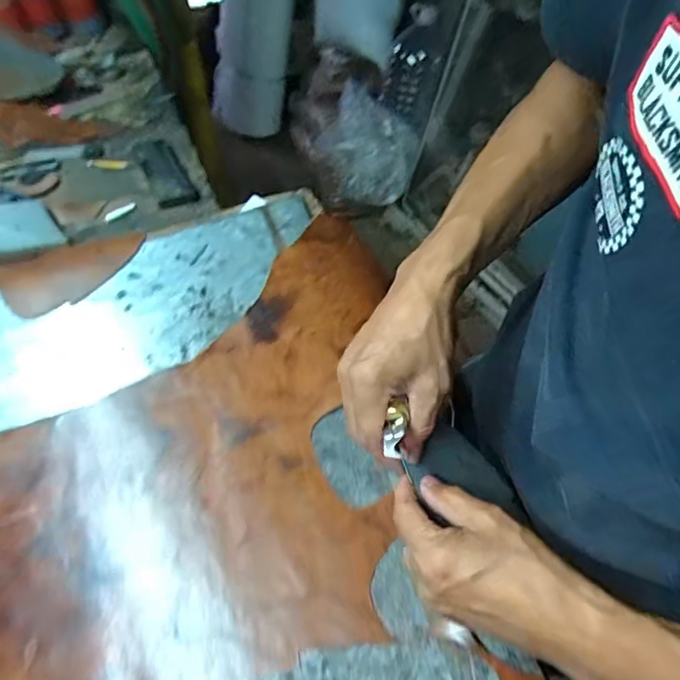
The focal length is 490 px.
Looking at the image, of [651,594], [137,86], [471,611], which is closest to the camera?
[471,611]

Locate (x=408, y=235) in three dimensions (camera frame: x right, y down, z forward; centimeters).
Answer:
(26.7, -40.9, 191.5)

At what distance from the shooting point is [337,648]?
13.96 inches

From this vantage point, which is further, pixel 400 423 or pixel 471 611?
pixel 400 423

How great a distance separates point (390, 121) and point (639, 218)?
1584 mm

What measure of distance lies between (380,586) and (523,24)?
5.927ft

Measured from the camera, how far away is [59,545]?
1.280 ft

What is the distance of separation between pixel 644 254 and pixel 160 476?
0.390 metres

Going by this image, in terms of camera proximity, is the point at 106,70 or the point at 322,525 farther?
the point at 106,70

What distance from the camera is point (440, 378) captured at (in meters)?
0.325

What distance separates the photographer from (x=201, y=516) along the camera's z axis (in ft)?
1.320

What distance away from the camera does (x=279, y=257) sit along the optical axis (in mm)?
543

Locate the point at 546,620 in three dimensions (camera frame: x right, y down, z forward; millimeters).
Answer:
(107, 146, 253)

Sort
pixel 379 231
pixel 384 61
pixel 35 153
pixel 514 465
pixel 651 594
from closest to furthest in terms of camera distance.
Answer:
pixel 651 594 < pixel 514 465 < pixel 35 153 < pixel 384 61 < pixel 379 231

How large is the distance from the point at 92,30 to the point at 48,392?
0.838m

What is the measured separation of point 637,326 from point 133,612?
0.395 m

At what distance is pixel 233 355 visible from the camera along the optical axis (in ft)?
1.614

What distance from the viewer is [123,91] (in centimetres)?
83.9

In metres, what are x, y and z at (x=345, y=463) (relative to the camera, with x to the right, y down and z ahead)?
(0.005, 0.110, 0.432)

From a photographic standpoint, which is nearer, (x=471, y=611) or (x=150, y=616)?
(x=471, y=611)

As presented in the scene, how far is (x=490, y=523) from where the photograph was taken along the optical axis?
0.942ft

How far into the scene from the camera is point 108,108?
82.1 cm

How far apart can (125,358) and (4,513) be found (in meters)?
0.169
